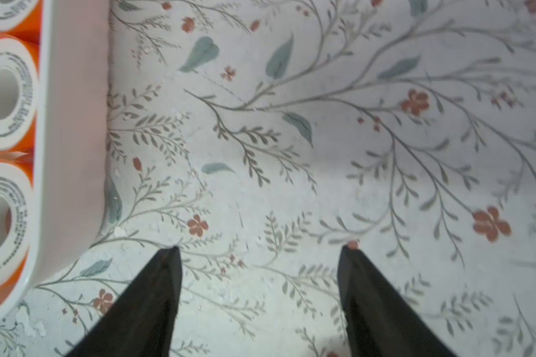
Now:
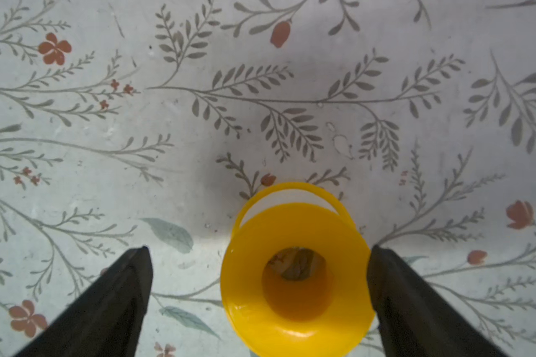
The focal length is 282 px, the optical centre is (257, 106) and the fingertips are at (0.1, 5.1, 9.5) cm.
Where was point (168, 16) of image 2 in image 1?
[273, 219]
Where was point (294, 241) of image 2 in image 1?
out of view
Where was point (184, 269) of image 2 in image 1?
out of view
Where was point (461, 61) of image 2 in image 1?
[489, 299]
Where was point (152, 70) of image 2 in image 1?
[258, 253]
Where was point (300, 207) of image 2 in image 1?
out of view
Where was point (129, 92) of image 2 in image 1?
[241, 265]
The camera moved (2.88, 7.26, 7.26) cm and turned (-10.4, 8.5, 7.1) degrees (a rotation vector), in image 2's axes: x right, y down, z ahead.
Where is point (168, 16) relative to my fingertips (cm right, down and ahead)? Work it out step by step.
Match in image 1: (273, 219)
Lens distortion: small, but non-square pixels can throw off triangulation
Estimated depth ≈ 12.5 cm
Right of the camera ≈ -4.0 cm
Down from the camera ≈ -3.7 cm
From the fingertips = (right, down, depth) − fingertips = (-4.0, -3.7, 12.5) − (0.1, 5.1, 9.5) = (-4.1, -8.8, 3.0) cm
Would the fingertips close on that exact spot? no
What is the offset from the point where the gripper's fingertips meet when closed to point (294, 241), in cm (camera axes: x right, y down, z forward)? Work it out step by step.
Match in image 1: out of view, so can't triangulate
Estimated depth ≈ 9.7 cm
Right of the camera ≈ 1.3 cm
Down from the camera ≈ 4.3 cm
From the fingertips = (right, down, depth) − fingertips = (1.3, 4.3, 9.7) − (0.1, 5.1, 9.5) = (1.2, -0.8, 0.2) cm
Would the fingertips close on that exact spot? maybe
